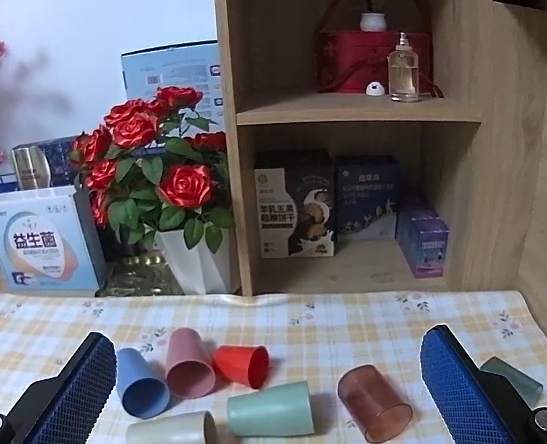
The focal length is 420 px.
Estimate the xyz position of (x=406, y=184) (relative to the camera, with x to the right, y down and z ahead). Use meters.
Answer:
(0.340, -0.097, 1.030)

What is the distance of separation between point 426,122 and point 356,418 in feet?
2.294

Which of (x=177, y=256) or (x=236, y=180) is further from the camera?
(x=177, y=256)

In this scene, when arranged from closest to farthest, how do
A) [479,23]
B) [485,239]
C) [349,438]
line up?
[349,438] → [479,23] → [485,239]

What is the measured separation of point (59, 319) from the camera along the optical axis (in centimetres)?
75.4

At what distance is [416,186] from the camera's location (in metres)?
1.027

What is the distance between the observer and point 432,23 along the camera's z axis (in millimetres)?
785

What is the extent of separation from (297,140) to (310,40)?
0.249 m

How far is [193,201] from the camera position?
2.061ft

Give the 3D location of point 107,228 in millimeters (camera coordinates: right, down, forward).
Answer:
(-410, 16, 978)

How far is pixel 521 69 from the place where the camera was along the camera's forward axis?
1.917 ft

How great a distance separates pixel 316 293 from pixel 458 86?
19.80 inches

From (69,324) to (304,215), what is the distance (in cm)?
55.8

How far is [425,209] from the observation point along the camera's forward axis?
3.009 ft

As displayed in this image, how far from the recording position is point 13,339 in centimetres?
68.8

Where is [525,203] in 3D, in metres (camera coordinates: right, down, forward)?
(0.472, -0.036, 0.682)

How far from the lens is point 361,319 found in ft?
2.379

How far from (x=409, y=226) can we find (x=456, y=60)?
1.259 ft

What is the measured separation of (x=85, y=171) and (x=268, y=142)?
0.451 m

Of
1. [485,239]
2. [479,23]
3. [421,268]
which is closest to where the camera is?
[479,23]

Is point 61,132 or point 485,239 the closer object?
point 485,239

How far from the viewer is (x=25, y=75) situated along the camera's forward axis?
0.976 meters

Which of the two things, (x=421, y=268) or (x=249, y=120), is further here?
(x=421, y=268)
